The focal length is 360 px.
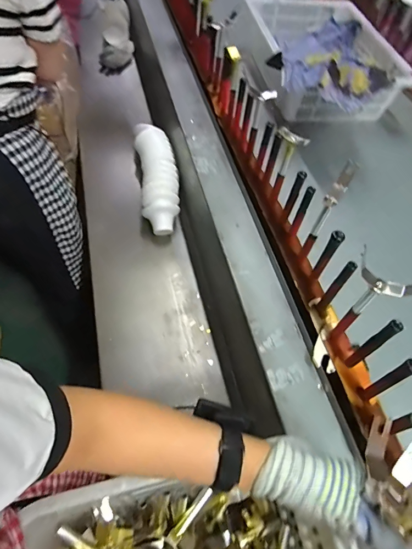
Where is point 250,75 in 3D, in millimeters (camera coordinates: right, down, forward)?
(127, -572, 1022)

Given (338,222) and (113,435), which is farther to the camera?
(338,222)

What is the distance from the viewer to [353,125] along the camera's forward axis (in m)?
1.032

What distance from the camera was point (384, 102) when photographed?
3.256 ft

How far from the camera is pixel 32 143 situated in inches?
30.24

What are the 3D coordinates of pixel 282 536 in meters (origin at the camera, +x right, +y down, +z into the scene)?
(0.108, 0.371, 0.504)

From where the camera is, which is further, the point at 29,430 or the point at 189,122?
the point at 189,122

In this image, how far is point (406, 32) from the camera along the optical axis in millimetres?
1193

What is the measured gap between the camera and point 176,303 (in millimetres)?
845

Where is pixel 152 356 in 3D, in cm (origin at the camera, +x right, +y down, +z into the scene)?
(-11.6, 17.9, 78.0)

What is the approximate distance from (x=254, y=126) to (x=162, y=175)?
29.1 cm

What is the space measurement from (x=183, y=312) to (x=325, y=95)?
1.984 feet

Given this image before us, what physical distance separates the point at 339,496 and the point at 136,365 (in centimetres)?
51.0

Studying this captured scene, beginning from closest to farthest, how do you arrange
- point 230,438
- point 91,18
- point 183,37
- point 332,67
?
point 230,438
point 332,67
point 183,37
point 91,18

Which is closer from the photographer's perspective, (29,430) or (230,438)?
(29,430)

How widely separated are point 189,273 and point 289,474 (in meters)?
0.587

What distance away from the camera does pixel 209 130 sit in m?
0.959

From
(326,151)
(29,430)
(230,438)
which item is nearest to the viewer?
(29,430)

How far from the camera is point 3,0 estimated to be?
61.6 centimetres

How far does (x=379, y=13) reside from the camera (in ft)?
4.205

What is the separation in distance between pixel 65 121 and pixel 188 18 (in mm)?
545

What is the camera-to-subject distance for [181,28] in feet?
3.840

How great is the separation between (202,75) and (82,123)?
0.624 m
